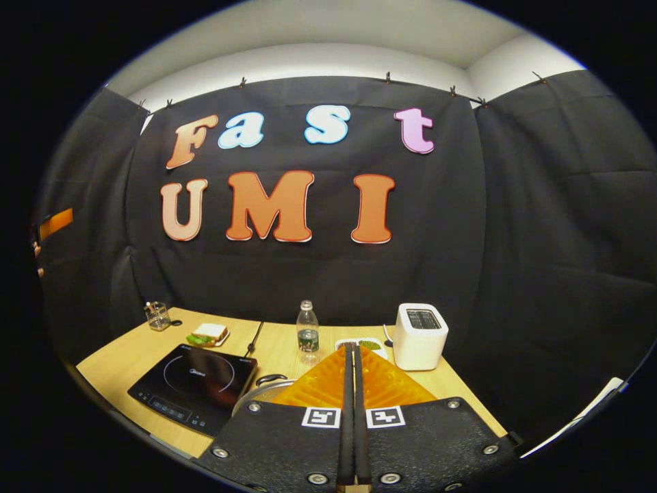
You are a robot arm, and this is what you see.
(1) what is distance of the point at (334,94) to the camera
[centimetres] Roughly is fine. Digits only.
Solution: 78
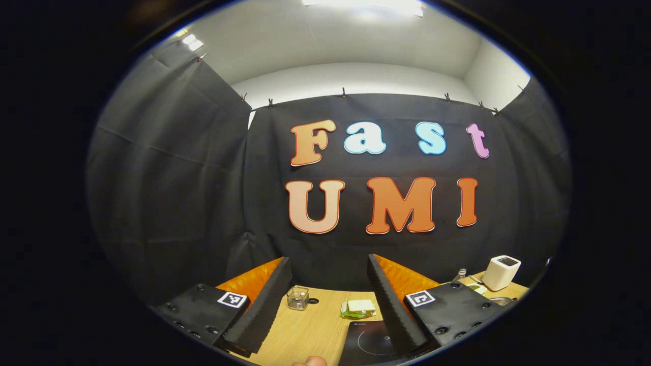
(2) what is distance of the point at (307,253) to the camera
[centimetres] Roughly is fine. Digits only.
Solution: 80
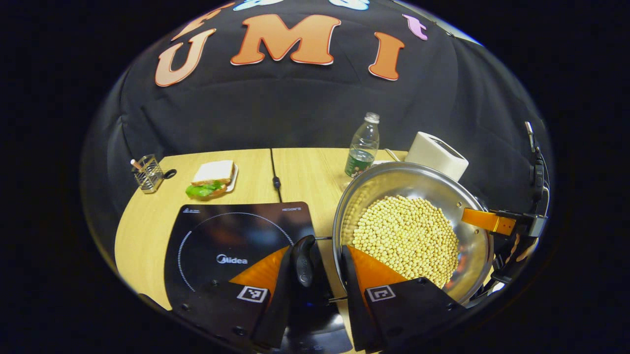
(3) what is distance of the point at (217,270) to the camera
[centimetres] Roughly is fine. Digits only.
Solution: 16
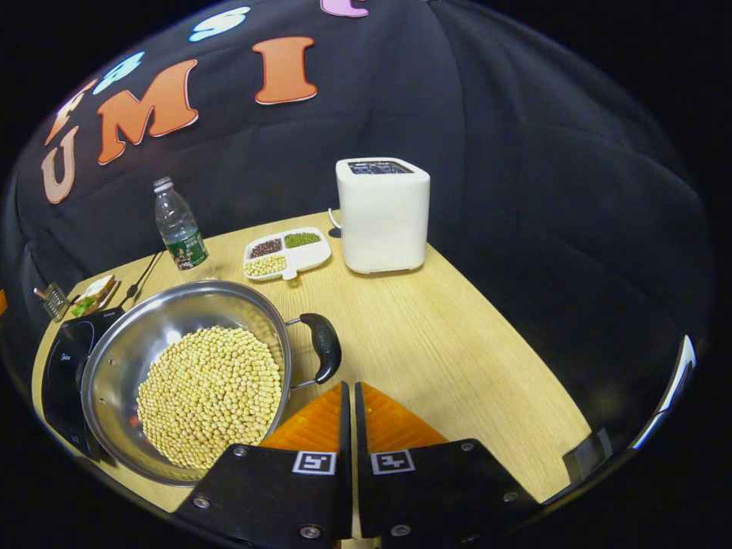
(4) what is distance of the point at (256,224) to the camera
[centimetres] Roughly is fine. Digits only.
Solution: 63
